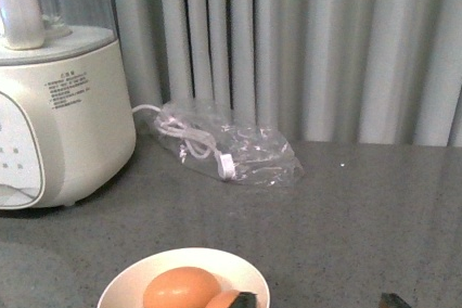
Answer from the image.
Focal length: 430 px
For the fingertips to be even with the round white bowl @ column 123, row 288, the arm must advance seventeen centimetres.
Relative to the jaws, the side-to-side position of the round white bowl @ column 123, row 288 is twelve centimetres to the left.
